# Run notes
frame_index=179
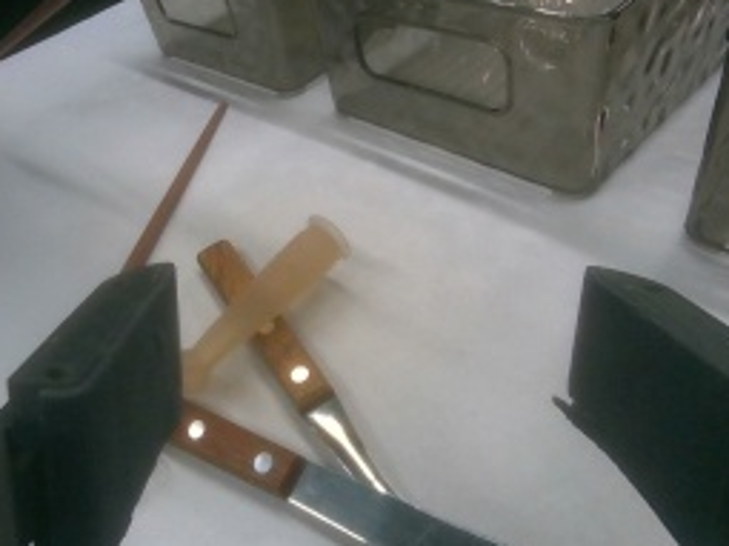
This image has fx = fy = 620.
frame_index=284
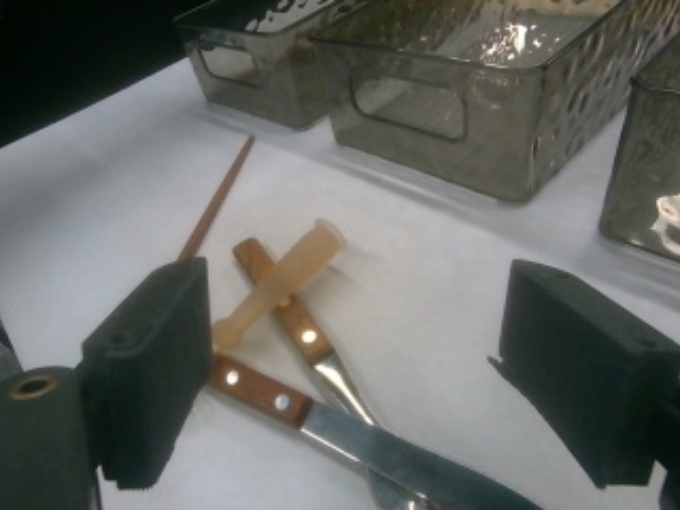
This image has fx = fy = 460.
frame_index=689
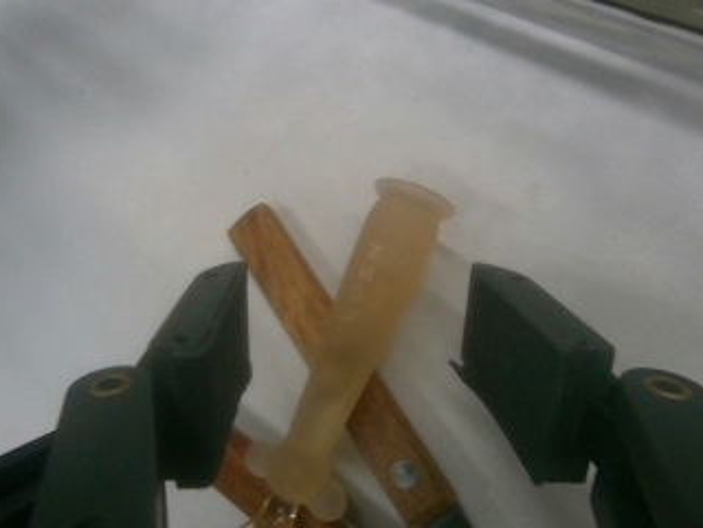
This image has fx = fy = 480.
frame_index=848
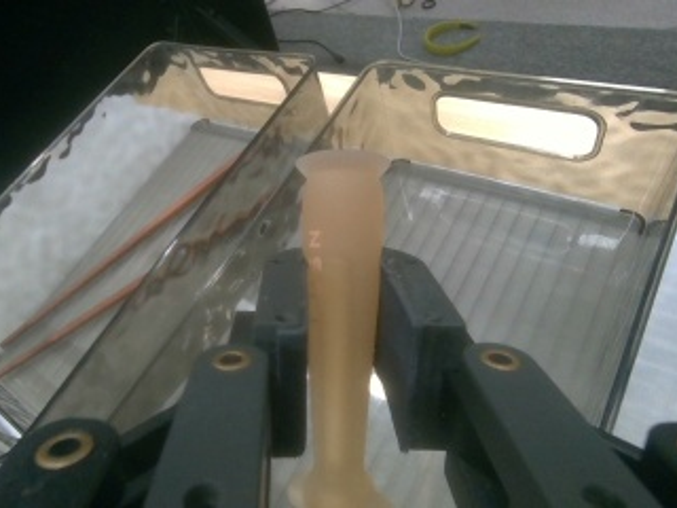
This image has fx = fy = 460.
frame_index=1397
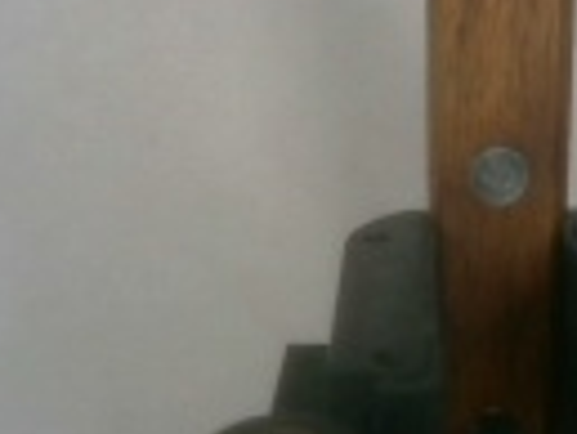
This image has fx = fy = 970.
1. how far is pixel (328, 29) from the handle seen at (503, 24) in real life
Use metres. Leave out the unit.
0.099
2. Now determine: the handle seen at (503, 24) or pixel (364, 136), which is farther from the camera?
pixel (364, 136)
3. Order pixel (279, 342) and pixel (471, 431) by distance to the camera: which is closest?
pixel (471, 431)
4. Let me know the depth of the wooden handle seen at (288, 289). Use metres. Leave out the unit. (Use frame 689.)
0.135
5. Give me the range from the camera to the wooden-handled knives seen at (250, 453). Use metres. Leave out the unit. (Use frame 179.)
0.187
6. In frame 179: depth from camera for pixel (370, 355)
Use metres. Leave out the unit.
0.219
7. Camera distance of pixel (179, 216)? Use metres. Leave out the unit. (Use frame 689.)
0.168
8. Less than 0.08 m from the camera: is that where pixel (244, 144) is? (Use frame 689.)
No
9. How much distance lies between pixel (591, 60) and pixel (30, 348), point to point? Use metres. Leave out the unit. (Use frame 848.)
1.448
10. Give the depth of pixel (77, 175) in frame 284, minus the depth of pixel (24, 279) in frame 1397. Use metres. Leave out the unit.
0.201
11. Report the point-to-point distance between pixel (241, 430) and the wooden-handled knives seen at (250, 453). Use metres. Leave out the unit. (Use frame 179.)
0.008
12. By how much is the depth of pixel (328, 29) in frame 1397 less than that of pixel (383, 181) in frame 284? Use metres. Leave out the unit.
0.115
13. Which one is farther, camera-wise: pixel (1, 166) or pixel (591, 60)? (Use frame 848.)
pixel (591, 60)
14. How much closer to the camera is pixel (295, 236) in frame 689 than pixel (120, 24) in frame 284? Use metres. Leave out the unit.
0.795
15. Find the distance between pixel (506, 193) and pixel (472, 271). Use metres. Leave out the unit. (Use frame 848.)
0.056
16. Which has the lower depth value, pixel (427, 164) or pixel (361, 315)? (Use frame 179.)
pixel (361, 315)
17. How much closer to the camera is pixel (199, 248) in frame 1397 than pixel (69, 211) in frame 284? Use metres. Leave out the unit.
0.168
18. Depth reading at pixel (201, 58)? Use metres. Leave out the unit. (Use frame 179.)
0.402
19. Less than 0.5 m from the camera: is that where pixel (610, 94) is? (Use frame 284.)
Yes
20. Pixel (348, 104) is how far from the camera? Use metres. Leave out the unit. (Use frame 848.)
0.248
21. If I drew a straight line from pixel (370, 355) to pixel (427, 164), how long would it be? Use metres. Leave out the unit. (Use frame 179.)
0.112
